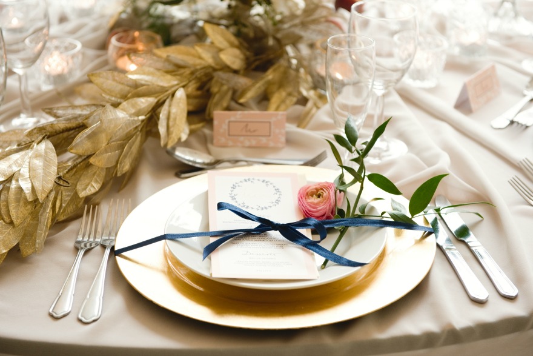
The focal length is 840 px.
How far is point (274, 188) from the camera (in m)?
0.961
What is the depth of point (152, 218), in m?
0.930
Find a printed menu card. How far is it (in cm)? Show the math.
Position in the image: (257, 245)
Opposite edges: (235, 171), (278, 278)
Size in the image = sqrt((278 - 235)**2 + (278 - 171)**2) = 115 px
True size ~ 12.2 cm
Depth = focal length * true size / size in the image = 840 * 12.2 / 115 = 89.1 cm
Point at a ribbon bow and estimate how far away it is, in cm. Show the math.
Position in the image: (284, 231)
Opposite edges: (114, 253), (432, 231)
Size in the image = sqrt((432 - 114)**2 + (253 - 231)**2) = 319 px
True size ~ 33.1 cm
Depth = focal length * true size / size in the image = 840 * 33.1 / 319 = 87.2 cm
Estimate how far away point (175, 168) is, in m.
1.113
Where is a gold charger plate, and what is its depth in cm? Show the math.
Position in the image: (265, 304)
Opposite edges: (117, 260), (420, 279)
Size in the image = sqrt((420 - 117)**2 + (279 - 260)**2) = 304 px
True size ~ 29.8 cm
Depth = focal length * true size / size in the image = 840 * 29.8 / 304 = 82.3 cm
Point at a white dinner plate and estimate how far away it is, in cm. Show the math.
Position in the image: (332, 273)
Opposite edges: (166, 240), (374, 258)
Size in the image = sqrt((374 - 166)**2 + (258 - 240)**2) = 209 px
True size ~ 21.5 cm
Depth = focal length * true size / size in the image = 840 * 21.5 / 209 = 86.4 cm
